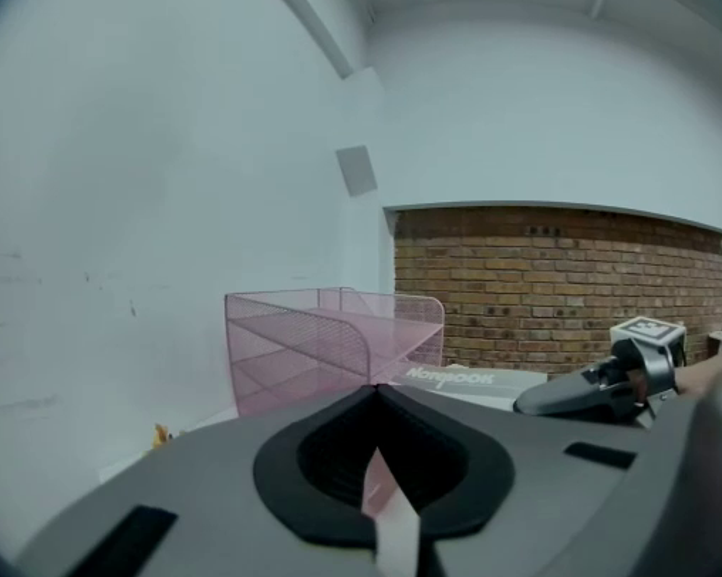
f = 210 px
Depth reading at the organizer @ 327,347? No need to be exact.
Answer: 19 cm
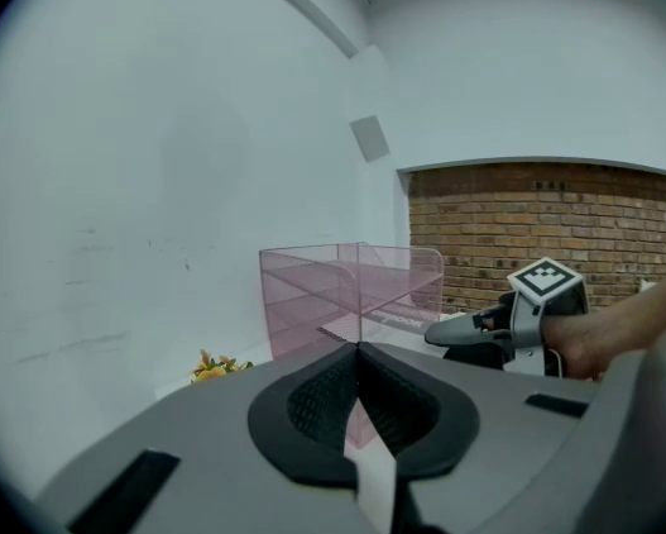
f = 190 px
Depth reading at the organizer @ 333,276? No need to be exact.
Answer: 21 cm
